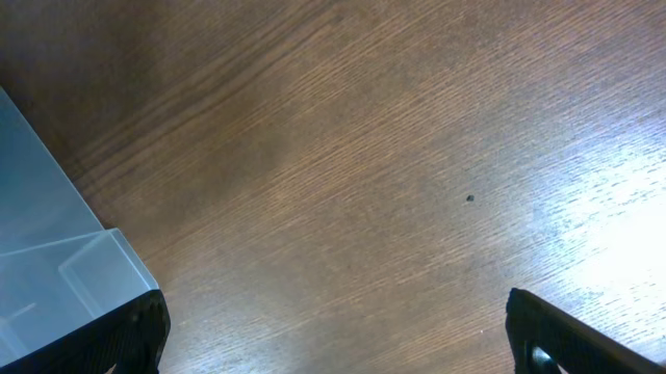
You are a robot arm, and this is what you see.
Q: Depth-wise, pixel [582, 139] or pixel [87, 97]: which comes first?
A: Pixel [582, 139]
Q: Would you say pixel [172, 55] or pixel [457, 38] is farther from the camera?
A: Pixel [172, 55]
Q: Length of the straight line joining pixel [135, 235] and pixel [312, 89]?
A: 191 mm
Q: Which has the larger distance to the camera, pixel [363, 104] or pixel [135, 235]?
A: Pixel [135, 235]
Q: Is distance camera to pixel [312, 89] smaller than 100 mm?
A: No
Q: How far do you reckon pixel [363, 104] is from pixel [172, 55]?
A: 147 mm
